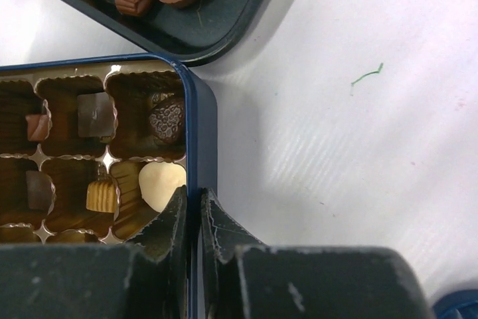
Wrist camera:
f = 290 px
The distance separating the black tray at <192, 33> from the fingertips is 10 cm.
